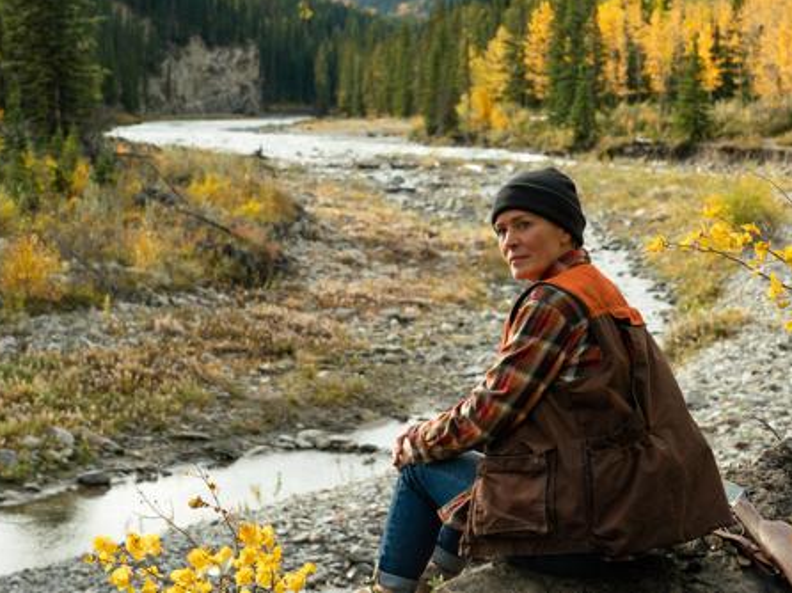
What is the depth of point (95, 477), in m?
9.328
